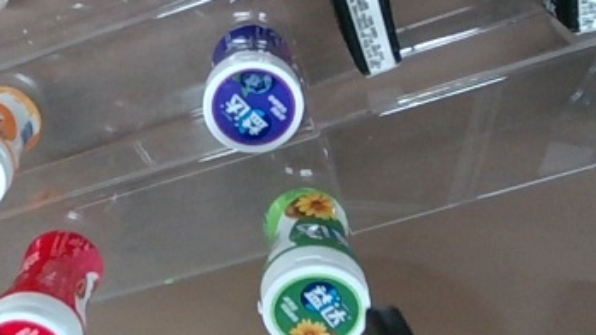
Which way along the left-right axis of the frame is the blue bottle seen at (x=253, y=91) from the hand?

Right.

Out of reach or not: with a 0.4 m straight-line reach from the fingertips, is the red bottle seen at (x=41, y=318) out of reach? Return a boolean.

False

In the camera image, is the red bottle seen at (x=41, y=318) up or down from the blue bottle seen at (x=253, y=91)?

Down.

